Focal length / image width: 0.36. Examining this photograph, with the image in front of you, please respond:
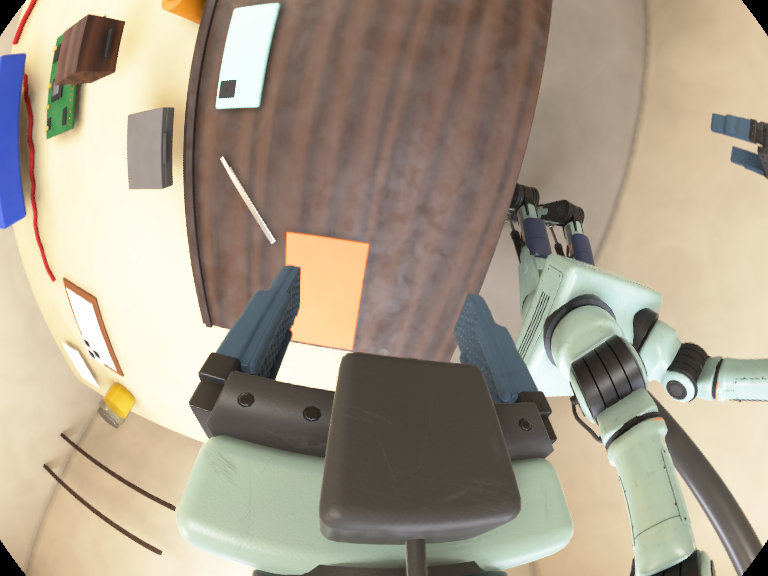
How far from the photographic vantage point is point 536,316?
0.489 metres

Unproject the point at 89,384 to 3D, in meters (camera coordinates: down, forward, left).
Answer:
(0.532, 0.827, 1.622)

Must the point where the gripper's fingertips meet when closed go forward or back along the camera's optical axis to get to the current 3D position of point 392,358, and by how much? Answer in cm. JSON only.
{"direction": "back", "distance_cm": 10.3}

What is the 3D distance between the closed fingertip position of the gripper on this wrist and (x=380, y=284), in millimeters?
294

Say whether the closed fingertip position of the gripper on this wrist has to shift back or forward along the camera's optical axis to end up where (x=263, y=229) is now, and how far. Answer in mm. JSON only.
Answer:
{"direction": "forward", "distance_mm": 238}

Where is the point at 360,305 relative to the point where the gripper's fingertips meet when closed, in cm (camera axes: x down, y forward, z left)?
(2.3, 31.5, 3.9)

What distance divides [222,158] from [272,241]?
0.156 meters

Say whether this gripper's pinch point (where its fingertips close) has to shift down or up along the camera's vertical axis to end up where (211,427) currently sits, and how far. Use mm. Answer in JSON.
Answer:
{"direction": "down", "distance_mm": 26}

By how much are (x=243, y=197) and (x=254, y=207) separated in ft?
0.080

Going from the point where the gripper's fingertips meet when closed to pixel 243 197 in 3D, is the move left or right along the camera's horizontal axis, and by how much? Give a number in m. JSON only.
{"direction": "left", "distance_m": 0.213}

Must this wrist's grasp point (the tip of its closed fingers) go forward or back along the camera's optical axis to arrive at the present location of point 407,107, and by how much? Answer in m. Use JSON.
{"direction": "forward", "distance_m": 0.156}

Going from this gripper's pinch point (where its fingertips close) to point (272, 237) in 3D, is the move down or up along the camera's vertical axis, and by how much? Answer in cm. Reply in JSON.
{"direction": "up", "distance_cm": 8.6}

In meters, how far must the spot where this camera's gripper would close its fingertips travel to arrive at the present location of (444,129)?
0.293

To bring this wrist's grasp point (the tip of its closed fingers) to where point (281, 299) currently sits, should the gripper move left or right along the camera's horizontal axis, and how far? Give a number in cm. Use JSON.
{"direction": "left", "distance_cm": 4.5}

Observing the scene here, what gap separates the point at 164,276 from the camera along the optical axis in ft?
1.634

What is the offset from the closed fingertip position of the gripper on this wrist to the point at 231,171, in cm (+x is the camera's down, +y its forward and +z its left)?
(-18.2, 18.8, 22.8)

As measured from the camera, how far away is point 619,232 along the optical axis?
1082mm

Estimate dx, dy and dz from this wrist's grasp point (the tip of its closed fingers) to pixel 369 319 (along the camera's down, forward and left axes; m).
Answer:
(0.049, 0.330, 0.025)

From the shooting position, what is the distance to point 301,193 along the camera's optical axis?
0.375 metres
